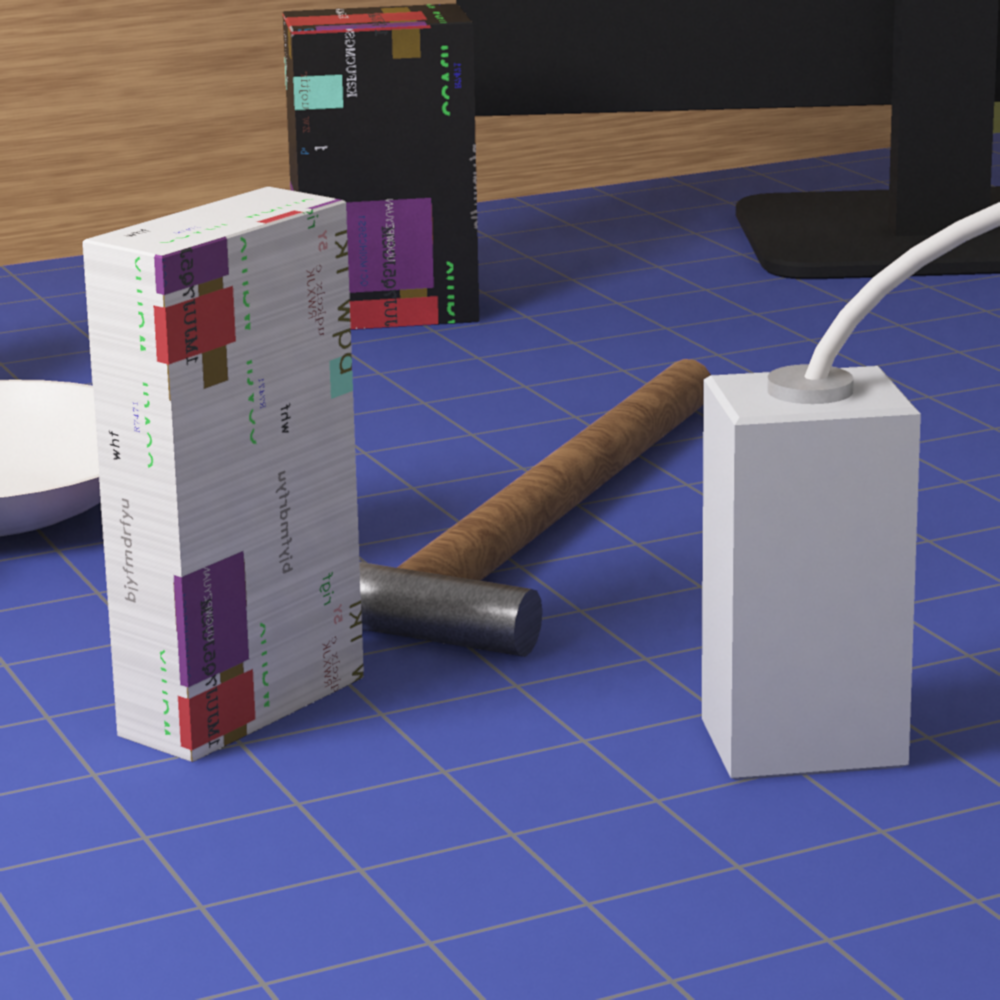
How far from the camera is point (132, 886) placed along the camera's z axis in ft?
3.06

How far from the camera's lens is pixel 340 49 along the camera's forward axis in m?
1.48

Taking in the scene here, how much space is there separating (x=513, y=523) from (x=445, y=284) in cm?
36.5

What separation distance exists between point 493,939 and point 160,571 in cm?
19.6

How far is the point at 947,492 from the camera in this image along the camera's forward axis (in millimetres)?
1273

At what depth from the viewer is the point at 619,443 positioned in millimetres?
1286

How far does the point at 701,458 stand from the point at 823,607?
0.35 m

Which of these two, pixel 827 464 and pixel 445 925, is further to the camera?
pixel 827 464

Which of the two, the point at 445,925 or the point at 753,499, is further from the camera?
the point at 753,499

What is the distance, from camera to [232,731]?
1033 millimetres

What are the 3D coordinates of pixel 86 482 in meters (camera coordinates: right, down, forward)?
(-0.176, -0.007, 1.208)

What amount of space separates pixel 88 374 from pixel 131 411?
1.596 feet

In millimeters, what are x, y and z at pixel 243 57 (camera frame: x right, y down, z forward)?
(-165, -285, 1829)

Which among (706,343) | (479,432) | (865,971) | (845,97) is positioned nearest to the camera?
(865,971)

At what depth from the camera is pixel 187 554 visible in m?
0.99

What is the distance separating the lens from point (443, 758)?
1020 millimetres

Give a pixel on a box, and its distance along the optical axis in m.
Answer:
(391, 153), 1.501 m

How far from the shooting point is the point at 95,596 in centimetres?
117.4
